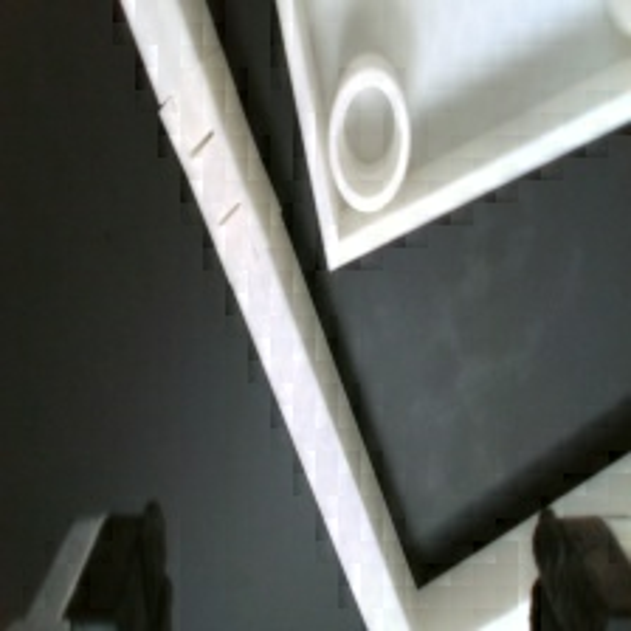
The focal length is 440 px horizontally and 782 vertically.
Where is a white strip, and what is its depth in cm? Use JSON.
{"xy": [269, 311], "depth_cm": 20.0}
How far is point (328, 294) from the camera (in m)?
0.225
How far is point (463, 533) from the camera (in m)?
0.250
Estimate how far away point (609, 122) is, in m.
0.164
